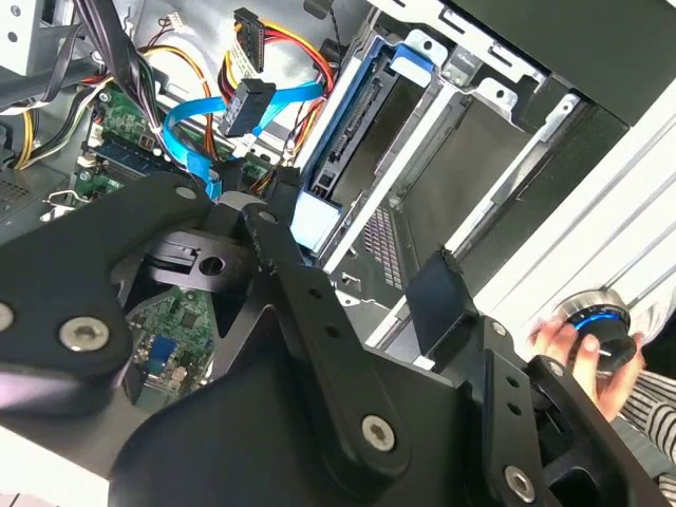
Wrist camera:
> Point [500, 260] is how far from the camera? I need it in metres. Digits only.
0.191
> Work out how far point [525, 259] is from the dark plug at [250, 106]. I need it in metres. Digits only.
0.328
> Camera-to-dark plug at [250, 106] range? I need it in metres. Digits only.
0.153
